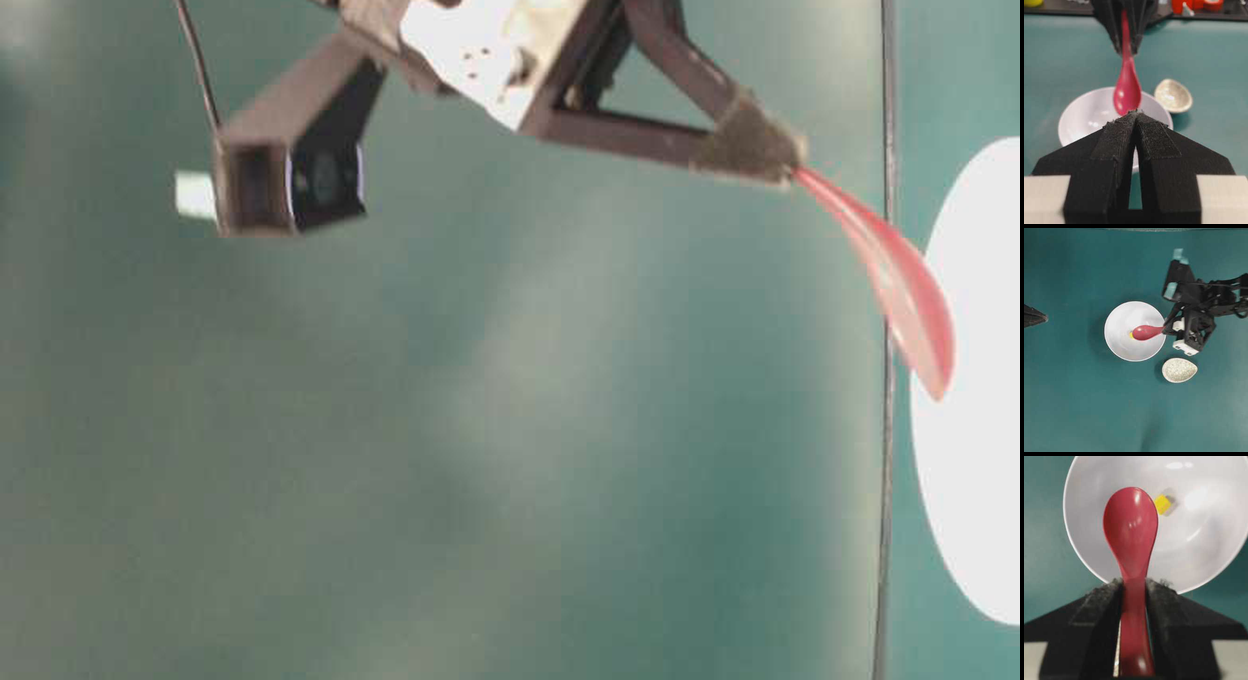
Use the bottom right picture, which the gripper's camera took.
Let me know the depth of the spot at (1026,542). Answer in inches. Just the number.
13.1

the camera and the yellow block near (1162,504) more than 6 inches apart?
Yes

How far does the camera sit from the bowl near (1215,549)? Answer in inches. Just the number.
9.1

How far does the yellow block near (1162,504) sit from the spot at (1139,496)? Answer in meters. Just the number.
0.099

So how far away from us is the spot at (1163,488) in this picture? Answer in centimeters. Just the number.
27.7

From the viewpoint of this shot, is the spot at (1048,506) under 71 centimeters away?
Yes

